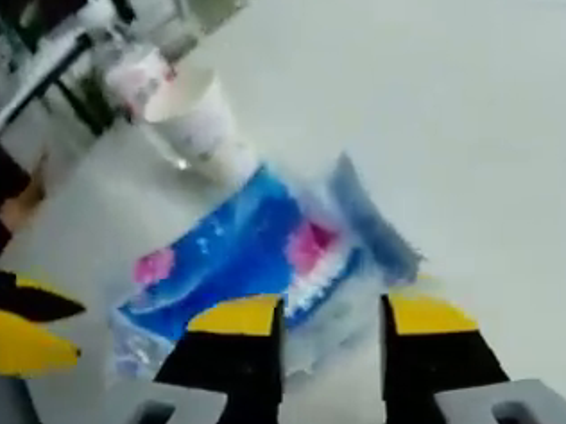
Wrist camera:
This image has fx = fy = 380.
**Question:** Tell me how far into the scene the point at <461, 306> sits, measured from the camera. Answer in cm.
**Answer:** Somewhere near 17.1 centimeters.

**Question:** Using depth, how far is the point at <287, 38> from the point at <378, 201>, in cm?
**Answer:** Close to 31.4 centimeters.

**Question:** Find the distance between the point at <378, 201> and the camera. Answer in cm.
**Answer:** 23.5 centimeters from the camera.

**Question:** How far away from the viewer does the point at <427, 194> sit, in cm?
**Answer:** It's roughly 22.0 centimeters from the lens.

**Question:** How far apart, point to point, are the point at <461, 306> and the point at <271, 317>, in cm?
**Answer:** I'd say 11.9 centimeters.

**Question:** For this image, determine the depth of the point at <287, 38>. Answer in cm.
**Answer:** Maybe 45.5 centimeters.

